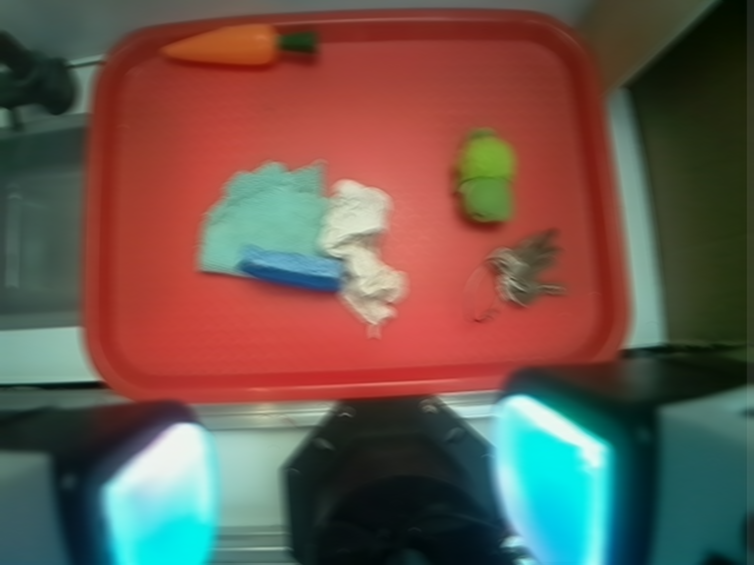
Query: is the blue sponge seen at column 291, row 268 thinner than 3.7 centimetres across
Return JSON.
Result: {"answer": true}
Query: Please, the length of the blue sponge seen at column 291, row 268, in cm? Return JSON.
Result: {"answer_cm": 7.0}
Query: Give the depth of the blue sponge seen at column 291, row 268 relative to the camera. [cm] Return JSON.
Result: {"answer_cm": 26.4}
